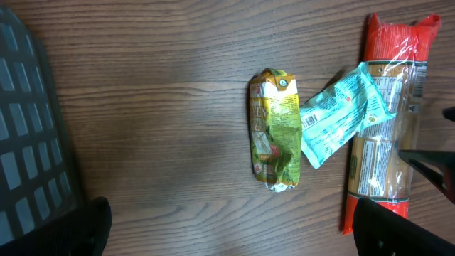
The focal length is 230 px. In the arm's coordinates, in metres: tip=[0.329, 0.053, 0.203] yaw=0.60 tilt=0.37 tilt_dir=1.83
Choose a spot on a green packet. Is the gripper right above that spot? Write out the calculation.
Green packet: pixel (275, 124)
Going straight down, the gripper lands at: (207, 136)
Offset right in the picture ≈ 0.075 m
Offset up in the picture ≈ 0.020 m
Picture right, in the arm's axes = (cos(yaw), sin(yaw)) = (cos(0.60), sin(0.60)) = (0.825, 0.565)
Picture up, in the arm's axes = (-sin(yaw), cos(yaw)) = (-0.565, 0.825)
Move = offset right × picture right + offset up × picture up = 0.075 × (0.825, 0.565) + 0.020 × (-0.565, 0.825) = (0.051, 0.059) m
New position = tip + move = (0.329, 0.053) + (0.051, 0.059) = (0.380, 0.112) m
Distance to move = √(0.051² + 0.059²) = 0.078 m
Lined up (within 0.02 m)? 0.078 ≥ 0.02, so no
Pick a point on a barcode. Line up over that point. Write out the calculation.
Barcode: pixel (421, 74)
Going straight down, the gripper lands at: (207, 136)
Offset right in the picture ≈ 0.266 m
Offset up in the picture ≈ 0.082 m
Picture right, in the arm's axes = (cos(yaw), sin(yaw)) = (cos(0.60), sin(0.60)) = (0.825, 0.565)
Picture up, in the arm's axes = (-sin(yaw), cos(yaw)) = (-0.565, 0.825)
Move = offset right × picture right + offset up × picture up = 0.266 × (0.825, 0.565) + 0.082 × (-0.565, 0.825) = (0.173, 0.218) m
New position = tip + move = (0.329, 0.053) + (0.173, 0.218) = (0.502, 0.271) m
Distance to move = √(0.173² + 0.218²) = 0.278 m
Lined up already (within 0.02 m)? 0.278 ≥ 0.02, so no
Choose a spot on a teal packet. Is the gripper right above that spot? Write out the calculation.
Teal packet: pixel (346, 109)
Going straight down, the gripper lands at: (207, 136)
Offset right in the picture ≈ 0.177 m
Offset up in the picture ≈ 0.038 m
Picture right, in the arm's axes = (cos(yaw), sin(yaw)) = (cos(0.60), sin(0.60)) = (0.825, 0.565)
Picture up, in the arm's axes = (-sin(yaw), cos(yaw)) = (-0.565, 0.825)
Move = offset right × picture right + offset up × picture up = 0.177 × (0.825, 0.565) + 0.038 × (-0.565, 0.825) = (0.125, 0.131) m
New position = tip + move = (0.329, 0.053) + (0.125, 0.131) = (0.454, 0.184) m
Distance to move = √(0.125² + 0.131²) = 0.181 m
Lined up (within 0.02 m)? 0.181 ≥ 0.02, so no
